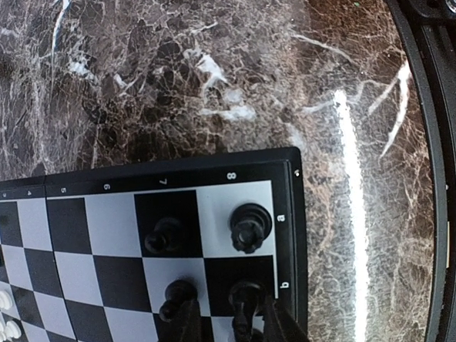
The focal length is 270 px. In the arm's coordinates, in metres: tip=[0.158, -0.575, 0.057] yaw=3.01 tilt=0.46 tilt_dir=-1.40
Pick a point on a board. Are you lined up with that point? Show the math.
Board: pixel (79, 272)
Spot straight below the gripper: (237, 292)
Offset right in the picture: about -0.091 m
Offset up in the picture: about -0.002 m
Picture right, in the arm's axes = (cos(yaw), sin(yaw)) = (cos(3.01), sin(3.01)) = (-0.991, 0.131)
Picture up, in the arm's axes = (-sin(yaw), cos(yaw)) = (-0.131, -0.991)
Move = offset right * picture right + offset up * picture up = -0.091 * (-0.991, 0.131) + (-0.002) * (-0.131, -0.991) = (0.090, -0.010) m
Target = tip + move = (0.158, -0.575) + (0.090, -0.010) = (0.248, -0.585) m
Length of the move = sqrt(0.090^2 + (-0.010)^2) = 0.091 m
Lined up (within 0.02 m)? 0.091 >= 0.02, so no
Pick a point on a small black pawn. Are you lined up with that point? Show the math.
Small black pawn: pixel (180, 291)
Spot straight below the gripper: (237, 292)
Offset right in the picture: about -0.025 m
Offset up in the picture: about 0.000 m
Picture right, in the arm's axes = (cos(yaw), sin(yaw)) = (cos(3.01), sin(3.01)) = (-0.991, 0.131)
Picture up, in the arm's axes = (-sin(yaw), cos(yaw)) = (-0.131, -0.991)
Move = offset right * picture right + offset up * picture up = -0.025 * (-0.991, 0.131) + 0.000 * (-0.131, -0.991) = (0.025, -0.003) m
Target = tip + move = (0.158, -0.575) + (0.025, -0.003) = (0.183, -0.578) m
Length of the move = sqrt(0.025^2 + (-0.003)^2) = 0.025 m
Lined up (within 0.02 m)? 0.025 >= 0.02, so no
